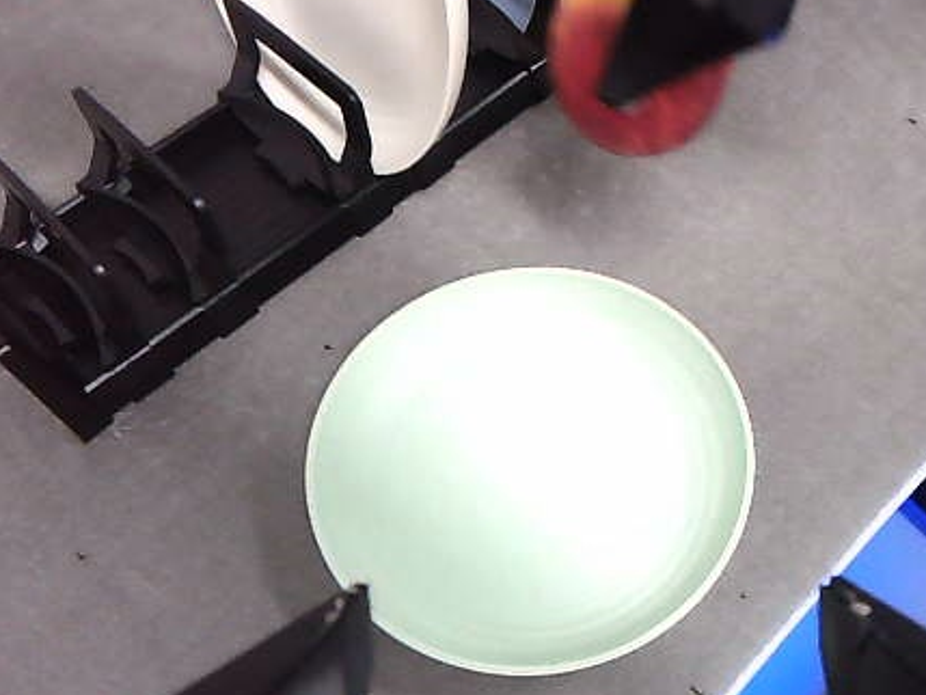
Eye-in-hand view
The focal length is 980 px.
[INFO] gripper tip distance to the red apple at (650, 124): 37.1 cm.
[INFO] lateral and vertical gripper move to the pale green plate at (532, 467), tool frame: Left by 3.0 cm, down by 11.1 cm.
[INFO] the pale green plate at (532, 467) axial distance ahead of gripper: 30.5 cm.
